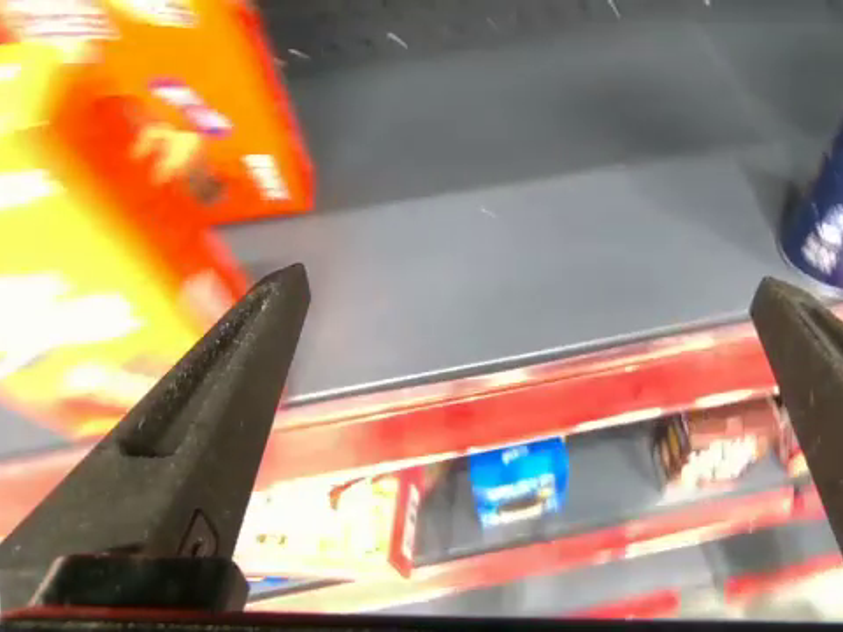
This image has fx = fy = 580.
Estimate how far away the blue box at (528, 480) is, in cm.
57.4
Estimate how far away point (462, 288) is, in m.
0.319
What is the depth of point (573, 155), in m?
0.374
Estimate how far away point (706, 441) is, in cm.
56.0
